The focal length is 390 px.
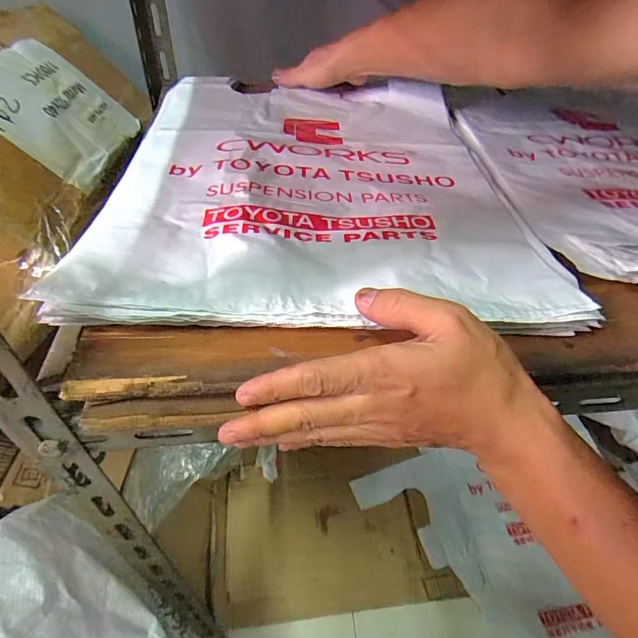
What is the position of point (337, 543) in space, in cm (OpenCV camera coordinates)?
(3.7, 45.5, 79.4)

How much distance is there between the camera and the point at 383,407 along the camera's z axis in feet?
0.687

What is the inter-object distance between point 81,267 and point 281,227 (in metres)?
0.139

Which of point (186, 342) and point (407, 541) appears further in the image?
point (407, 541)

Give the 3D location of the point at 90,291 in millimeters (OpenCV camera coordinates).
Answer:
(-135, -16, 231)

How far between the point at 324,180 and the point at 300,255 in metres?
0.130

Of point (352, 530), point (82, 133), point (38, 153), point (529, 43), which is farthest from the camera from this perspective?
point (352, 530)

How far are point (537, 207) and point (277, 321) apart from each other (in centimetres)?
28.4

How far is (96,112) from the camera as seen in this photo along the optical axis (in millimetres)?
477

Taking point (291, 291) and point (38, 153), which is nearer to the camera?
point (291, 291)

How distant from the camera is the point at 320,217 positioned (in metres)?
0.325

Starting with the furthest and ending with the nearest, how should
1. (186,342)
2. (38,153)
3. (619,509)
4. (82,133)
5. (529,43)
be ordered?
(82,133), (38,153), (529,43), (186,342), (619,509)

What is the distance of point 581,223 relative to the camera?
345mm

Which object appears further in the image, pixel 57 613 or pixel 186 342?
pixel 57 613

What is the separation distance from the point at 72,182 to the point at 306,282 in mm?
302

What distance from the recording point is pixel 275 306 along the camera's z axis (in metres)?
0.240

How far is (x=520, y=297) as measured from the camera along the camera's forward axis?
0.266 m

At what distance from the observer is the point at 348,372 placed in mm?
204

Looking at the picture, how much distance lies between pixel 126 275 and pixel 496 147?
16.91 inches

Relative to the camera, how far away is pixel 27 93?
0.406 m

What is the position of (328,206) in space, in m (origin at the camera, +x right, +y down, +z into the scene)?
(0.008, -0.099, 0.342)

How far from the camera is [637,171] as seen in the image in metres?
0.436

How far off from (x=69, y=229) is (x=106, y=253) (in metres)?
0.139
